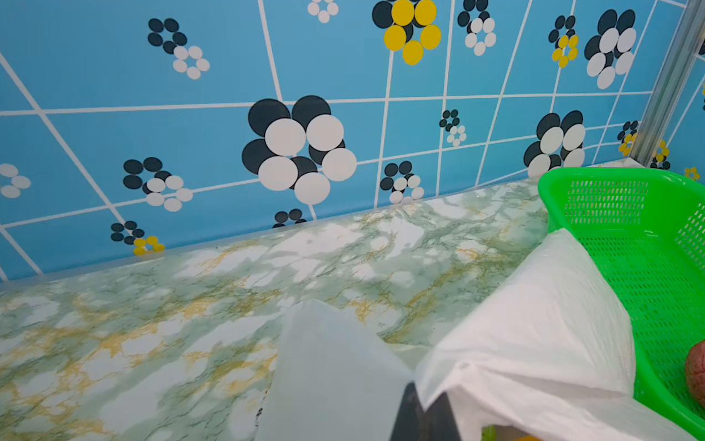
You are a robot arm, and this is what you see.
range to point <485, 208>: 613mm.
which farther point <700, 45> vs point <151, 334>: Point <700, 45>.
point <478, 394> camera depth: 111mm.
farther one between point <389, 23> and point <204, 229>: Point <204, 229>.
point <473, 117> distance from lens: 607mm.
